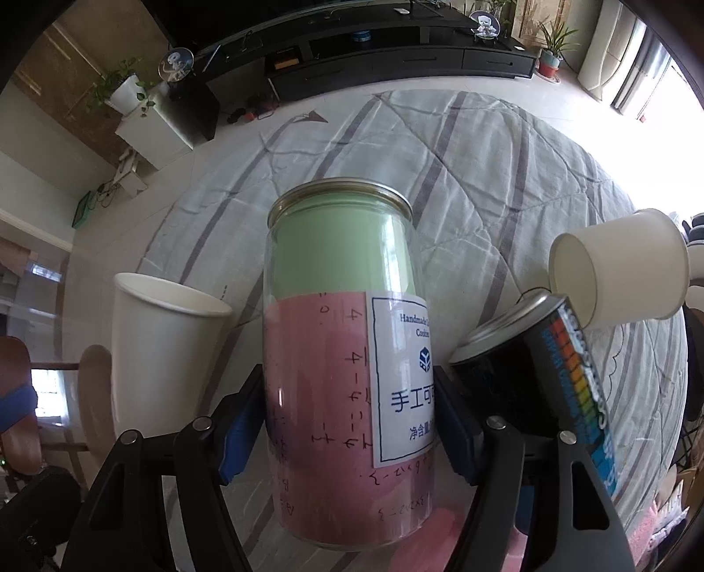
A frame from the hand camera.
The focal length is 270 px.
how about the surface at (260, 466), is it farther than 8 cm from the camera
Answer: yep
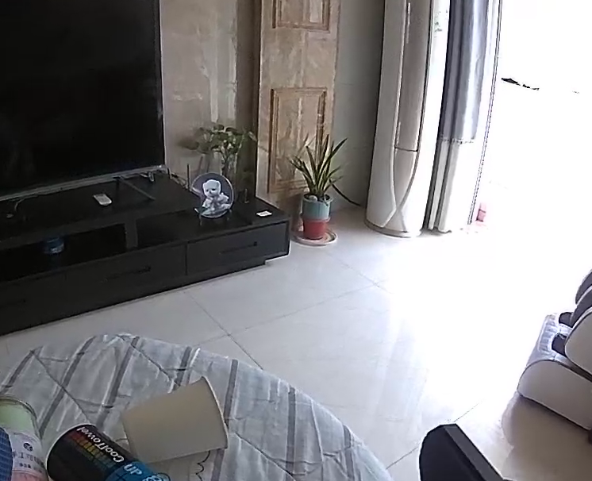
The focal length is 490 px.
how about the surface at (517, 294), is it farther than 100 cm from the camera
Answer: yep
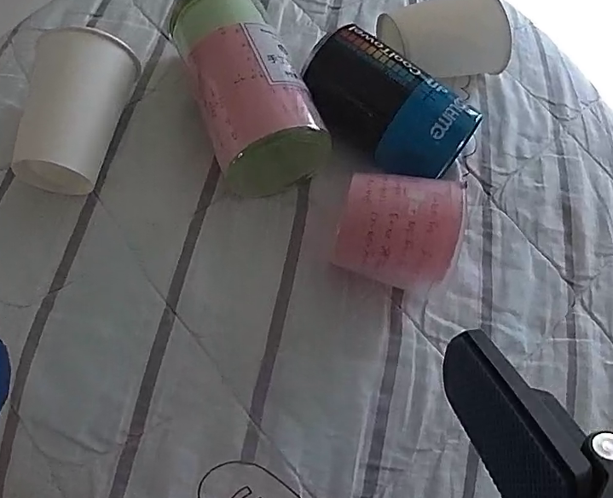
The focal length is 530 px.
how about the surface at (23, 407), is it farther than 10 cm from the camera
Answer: yep
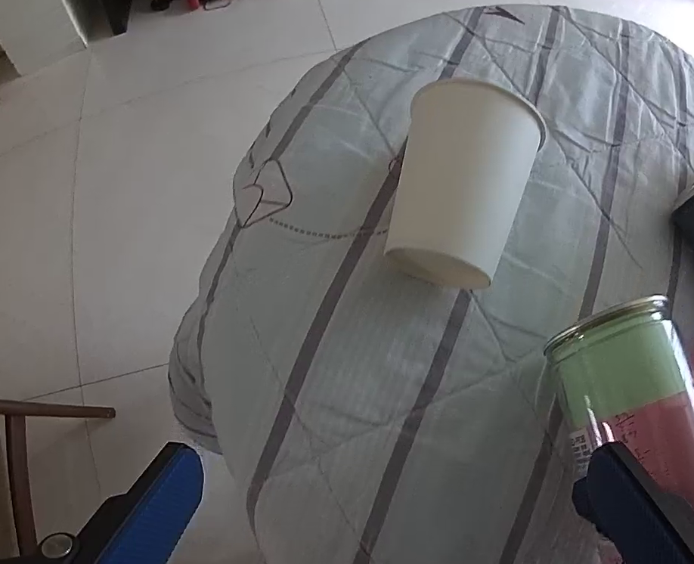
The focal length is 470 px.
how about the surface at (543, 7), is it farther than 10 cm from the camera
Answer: yep
